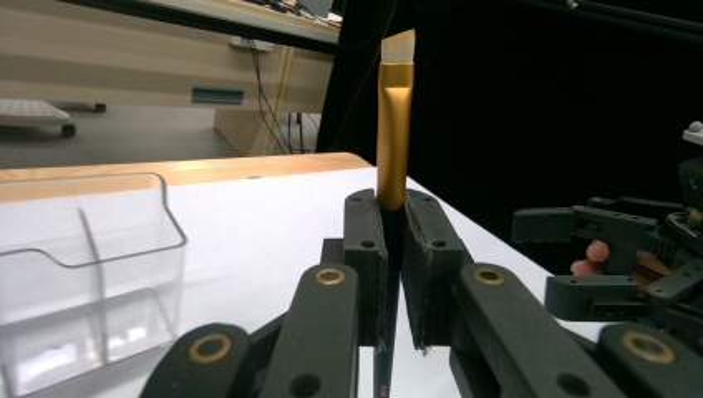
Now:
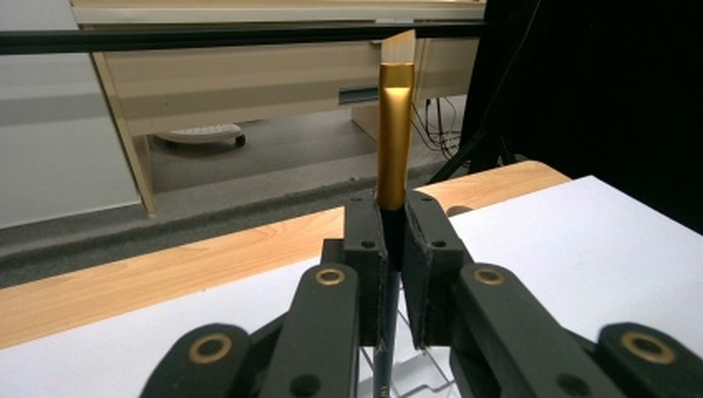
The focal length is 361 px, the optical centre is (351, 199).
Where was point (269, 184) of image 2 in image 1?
hidden
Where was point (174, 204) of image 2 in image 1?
out of view
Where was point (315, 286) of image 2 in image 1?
on the gripper
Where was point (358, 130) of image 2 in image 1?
[219, 137]
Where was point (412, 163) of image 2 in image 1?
hidden
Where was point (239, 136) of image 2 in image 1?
[67, 125]
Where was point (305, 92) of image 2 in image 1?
[151, 81]
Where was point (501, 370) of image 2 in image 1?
on the gripper
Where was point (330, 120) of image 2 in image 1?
[189, 123]
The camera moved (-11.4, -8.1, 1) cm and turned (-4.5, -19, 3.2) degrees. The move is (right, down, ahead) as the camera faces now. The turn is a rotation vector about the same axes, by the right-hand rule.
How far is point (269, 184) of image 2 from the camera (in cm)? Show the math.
In image 1: hidden, so can't triangulate
Estimated depth: about 155.7 cm
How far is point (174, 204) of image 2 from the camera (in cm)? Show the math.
In image 1: out of view, so can't triangulate
Estimated depth: about 140.2 cm
